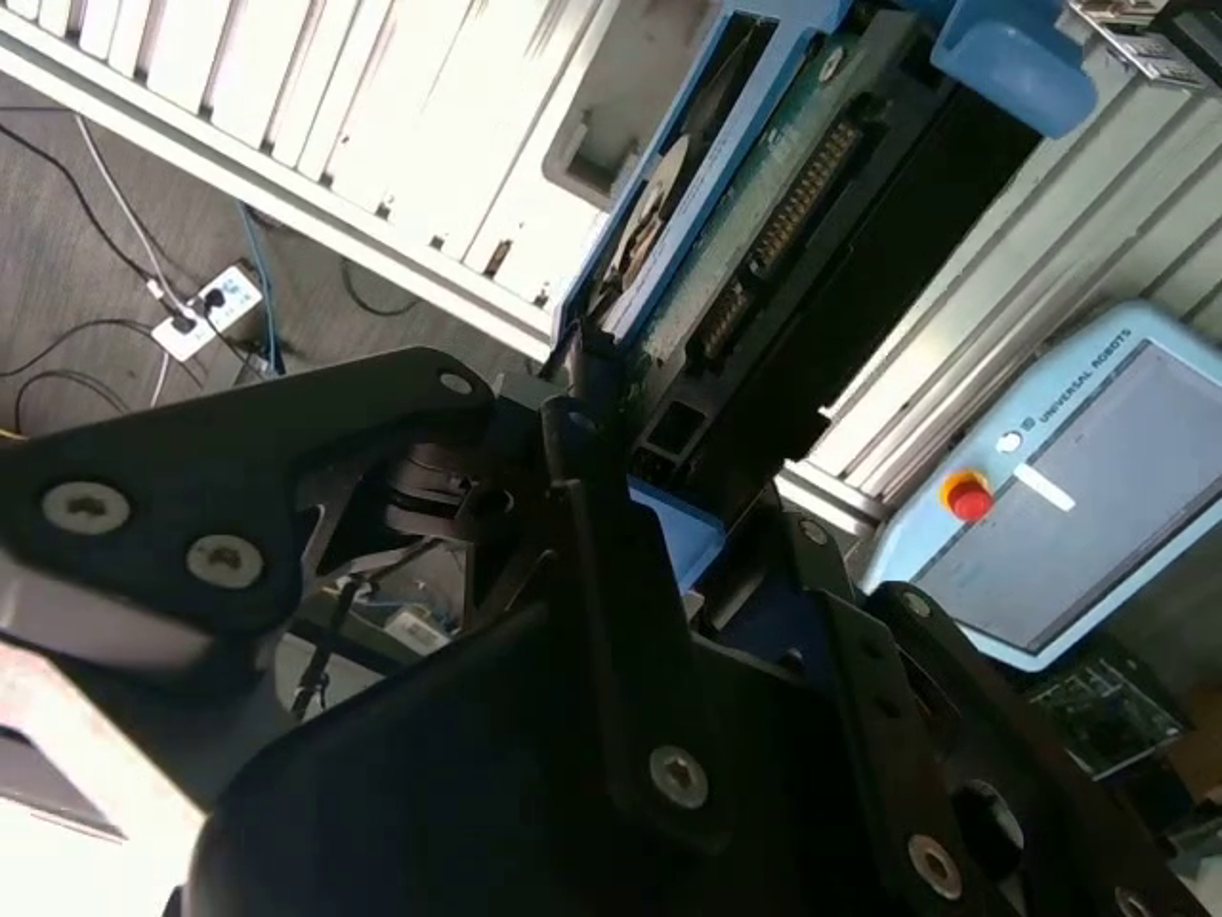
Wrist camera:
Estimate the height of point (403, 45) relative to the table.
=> It's 0.0 cm up.
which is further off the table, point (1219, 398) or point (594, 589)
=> Point (594, 589) is higher.
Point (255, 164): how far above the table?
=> Its height is 0.0 cm.
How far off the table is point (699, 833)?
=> Its height is 47.6 cm.
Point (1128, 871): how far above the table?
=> Its height is 46.4 cm.
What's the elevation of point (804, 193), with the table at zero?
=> It's 39.9 cm up.
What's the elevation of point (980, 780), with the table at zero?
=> Its height is 45.0 cm.
